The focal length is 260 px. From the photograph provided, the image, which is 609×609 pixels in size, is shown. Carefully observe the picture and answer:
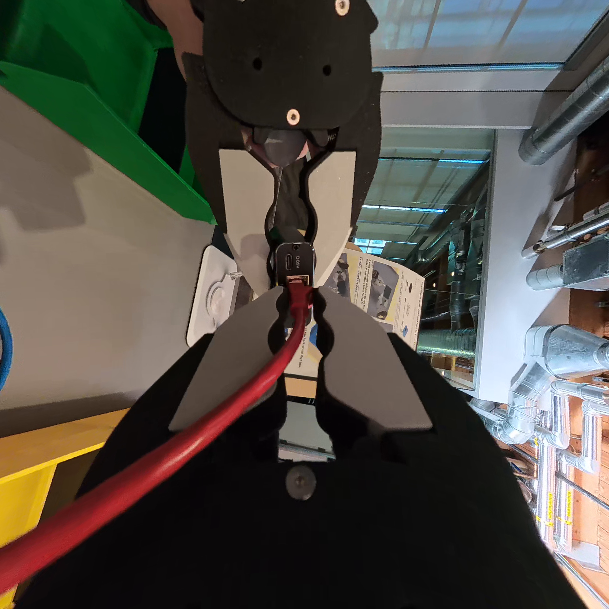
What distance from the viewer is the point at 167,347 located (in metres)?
0.475

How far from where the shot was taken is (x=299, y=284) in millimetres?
138

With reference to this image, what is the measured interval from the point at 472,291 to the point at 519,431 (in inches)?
77.33

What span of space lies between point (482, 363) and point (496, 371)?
0.138 metres

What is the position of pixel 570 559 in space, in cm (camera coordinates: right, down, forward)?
(235.2, 225.4, 225.7)

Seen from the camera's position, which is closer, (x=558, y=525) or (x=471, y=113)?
(x=558, y=525)

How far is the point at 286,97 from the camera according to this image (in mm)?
113

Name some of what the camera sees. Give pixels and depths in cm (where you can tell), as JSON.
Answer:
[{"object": "red cord", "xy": [211, 425]}, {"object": "switch", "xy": [295, 263], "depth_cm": 14.2}]

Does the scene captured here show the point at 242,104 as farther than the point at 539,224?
No

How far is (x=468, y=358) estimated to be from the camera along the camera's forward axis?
149.31 inches

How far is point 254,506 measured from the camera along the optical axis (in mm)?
47

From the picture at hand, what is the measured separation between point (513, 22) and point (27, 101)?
3.683 metres

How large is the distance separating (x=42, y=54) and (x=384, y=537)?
0.428 metres

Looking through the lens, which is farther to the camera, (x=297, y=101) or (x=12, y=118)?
(x=12, y=118)

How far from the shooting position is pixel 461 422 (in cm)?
6.5

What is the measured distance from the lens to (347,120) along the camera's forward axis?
0.401 ft

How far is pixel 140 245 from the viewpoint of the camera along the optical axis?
1.257 ft

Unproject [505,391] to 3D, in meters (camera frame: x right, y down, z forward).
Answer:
(1.960, 0.852, 2.492)
